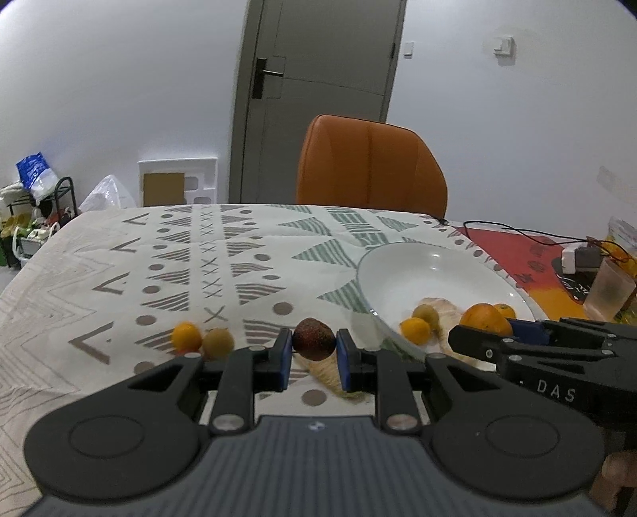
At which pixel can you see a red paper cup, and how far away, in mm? I can't answer that: there isn't a red paper cup in the photo.
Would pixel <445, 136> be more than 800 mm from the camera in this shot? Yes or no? yes
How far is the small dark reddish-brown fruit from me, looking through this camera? approx. 144 mm
